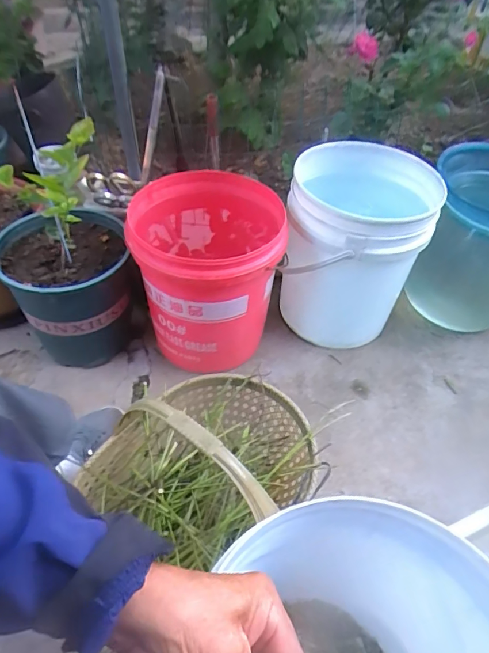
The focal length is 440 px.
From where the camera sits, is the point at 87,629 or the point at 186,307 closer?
the point at 87,629

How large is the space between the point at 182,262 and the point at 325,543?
473 millimetres

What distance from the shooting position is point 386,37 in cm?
145.6

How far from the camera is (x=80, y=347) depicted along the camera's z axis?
1.080 metres

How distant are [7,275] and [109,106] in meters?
0.788

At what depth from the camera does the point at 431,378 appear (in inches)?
39.73

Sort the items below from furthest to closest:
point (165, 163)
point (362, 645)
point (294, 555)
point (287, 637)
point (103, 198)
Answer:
1. point (165, 163)
2. point (103, 198)
3. point (362, 645)
4. point (294, 555)
5. point (287, 637)

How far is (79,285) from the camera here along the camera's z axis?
0.796m

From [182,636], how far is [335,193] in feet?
3.040

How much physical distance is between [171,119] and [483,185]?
29.46 inches

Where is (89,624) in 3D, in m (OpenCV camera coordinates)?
(-0.091, 0.174, 0.259)

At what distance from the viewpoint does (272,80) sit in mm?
1312

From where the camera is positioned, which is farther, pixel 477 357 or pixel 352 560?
pixel 477 357

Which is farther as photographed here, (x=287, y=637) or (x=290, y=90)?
(x=290, y=90)

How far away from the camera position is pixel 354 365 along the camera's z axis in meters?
1.023

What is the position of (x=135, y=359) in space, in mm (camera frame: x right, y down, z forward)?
(-248, 75, 1009)

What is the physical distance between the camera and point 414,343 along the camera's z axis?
1.068m

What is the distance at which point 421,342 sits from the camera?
1.076 m

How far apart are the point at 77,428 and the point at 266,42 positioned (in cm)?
99.2

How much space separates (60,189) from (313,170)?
0.525m

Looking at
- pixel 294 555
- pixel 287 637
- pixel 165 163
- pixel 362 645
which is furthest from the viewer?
pixel 165 163

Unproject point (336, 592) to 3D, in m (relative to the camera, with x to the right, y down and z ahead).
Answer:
(0.122, 0.352, 0.587)

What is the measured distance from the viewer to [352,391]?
3.195ft
